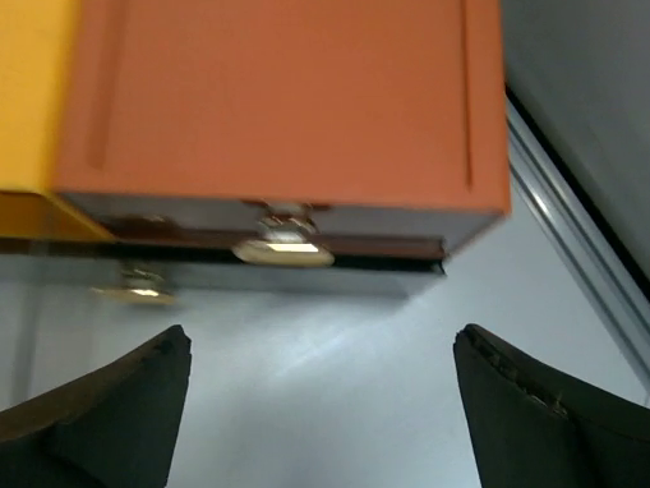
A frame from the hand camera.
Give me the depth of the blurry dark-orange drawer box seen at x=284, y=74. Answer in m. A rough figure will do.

The camera is separated from the blurry dark-orange drawer box seen at x=284, y=74 by 0.19 metres.

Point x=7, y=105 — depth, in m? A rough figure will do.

The z-distance from the camera to point x=7, y=105 is 0.19 metres.

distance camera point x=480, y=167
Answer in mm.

Point x=480, y=167 sits 183 millimetres from the camera.

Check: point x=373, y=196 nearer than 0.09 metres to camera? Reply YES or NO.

NO.

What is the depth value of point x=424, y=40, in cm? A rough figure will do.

The distance from the camera to point x=424, y=40 is 20 centimetres.

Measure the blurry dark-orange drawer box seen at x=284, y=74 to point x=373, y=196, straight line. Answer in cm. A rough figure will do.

The distance of the blurry dark-orange drawer box seen at x=284, y=74 from point x=373, y=196 is about 6 centimetres.

